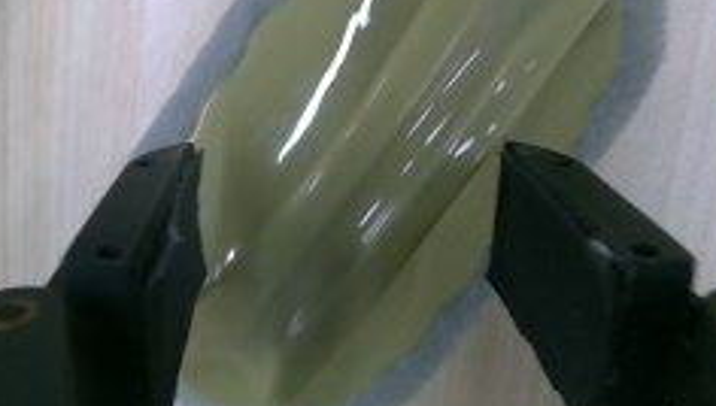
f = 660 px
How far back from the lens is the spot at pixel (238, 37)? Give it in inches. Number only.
5.9
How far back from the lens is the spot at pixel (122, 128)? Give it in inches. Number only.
6.0
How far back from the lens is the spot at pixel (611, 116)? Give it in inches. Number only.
6.3
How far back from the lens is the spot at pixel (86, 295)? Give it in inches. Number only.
2.7
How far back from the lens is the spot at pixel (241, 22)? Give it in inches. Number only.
5.9
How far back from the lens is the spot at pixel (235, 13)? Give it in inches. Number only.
5.9
